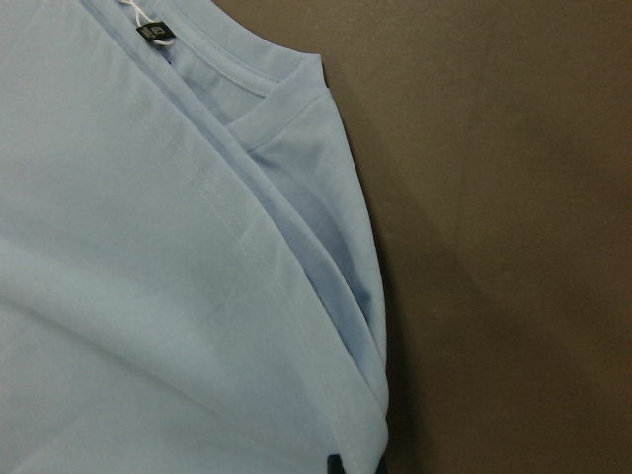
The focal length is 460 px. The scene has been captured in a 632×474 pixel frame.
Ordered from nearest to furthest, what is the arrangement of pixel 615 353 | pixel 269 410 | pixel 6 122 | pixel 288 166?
pixel 615 353
pixel 269 410
pixel 288 166
pixel 6 122

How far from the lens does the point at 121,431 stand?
0.704 feet

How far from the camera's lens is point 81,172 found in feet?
0.810

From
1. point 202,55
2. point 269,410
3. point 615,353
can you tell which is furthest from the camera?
point 202,55

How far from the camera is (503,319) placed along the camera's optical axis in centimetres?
16.6

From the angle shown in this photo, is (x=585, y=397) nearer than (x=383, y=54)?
Yes

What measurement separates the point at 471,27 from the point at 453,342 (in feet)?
0.412

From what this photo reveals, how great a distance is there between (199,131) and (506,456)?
0.189 metres

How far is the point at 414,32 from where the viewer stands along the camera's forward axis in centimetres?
19.3

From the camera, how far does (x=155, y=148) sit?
0.231 metres

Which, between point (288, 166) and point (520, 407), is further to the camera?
point (288, 166)

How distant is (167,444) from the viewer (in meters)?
0.205

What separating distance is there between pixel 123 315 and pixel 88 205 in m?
0.066

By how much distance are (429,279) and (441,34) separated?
10.1cm

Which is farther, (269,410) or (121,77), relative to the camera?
(121,77)

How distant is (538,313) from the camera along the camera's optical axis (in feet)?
0.533

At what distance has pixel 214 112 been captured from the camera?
22.3 centimetres

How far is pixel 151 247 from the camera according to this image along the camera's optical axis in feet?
0.738

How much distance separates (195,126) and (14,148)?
12.4 cm

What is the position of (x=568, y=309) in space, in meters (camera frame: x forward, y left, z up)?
(0.159, -0.088, -0.026)

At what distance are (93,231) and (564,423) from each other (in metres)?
0.228

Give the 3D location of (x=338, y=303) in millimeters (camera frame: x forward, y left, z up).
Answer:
(181, -8, -27)

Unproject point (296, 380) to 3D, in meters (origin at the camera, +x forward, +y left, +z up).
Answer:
(0.178, 0.008, -0.057)
